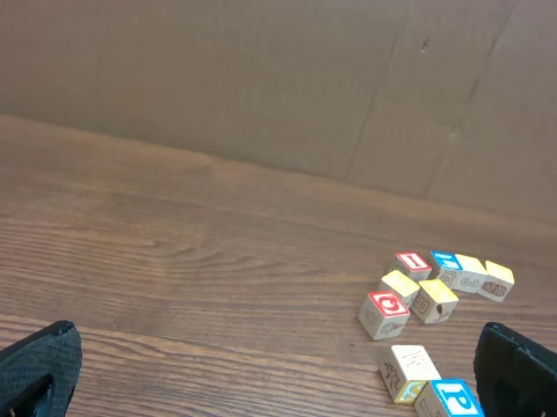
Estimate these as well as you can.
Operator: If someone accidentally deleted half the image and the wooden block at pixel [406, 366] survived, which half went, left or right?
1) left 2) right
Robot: 1)
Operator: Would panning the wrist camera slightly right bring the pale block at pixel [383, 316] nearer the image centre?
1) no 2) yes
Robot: 2)
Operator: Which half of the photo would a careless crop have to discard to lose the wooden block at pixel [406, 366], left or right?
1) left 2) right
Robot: 2)
